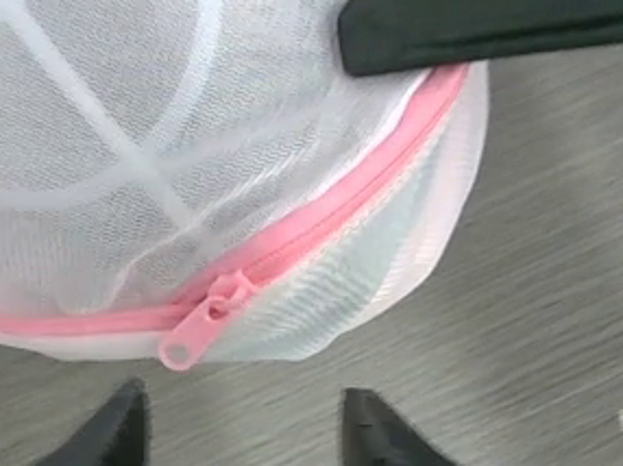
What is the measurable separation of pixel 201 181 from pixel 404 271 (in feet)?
0.17

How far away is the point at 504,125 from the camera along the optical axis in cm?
35.6

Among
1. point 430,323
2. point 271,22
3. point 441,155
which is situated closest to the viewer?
point 271,22

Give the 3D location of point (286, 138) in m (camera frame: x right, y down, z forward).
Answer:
(-0.005, -0.018, 0.167)

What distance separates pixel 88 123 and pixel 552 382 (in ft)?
0.78

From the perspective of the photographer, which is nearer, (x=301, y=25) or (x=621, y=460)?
(x=301, y=25)

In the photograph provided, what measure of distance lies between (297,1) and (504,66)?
214 mm

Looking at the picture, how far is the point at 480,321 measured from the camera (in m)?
0.34

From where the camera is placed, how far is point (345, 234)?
0.563 feet

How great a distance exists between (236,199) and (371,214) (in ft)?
0.09

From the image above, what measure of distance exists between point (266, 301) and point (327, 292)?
0.01 m

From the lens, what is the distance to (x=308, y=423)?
1.046 ft

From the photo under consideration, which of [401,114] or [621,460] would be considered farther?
[621,460]

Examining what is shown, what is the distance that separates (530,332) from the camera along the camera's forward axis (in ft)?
1.13

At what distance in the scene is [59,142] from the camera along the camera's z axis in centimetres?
16.8

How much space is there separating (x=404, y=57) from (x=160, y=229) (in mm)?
57

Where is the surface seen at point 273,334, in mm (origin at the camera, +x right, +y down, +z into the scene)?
(-8, 22, 182)

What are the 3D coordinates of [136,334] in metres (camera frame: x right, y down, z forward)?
(-0.037, 0.022, 0.179)

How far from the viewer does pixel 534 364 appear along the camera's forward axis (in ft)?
1.12

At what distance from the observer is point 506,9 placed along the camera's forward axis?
15.8 centimetres

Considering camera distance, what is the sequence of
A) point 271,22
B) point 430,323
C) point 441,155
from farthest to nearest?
point 430,323, point 441,155, point 271,22

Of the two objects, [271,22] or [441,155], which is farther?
[441,155]

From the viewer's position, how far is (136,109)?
0.17 m
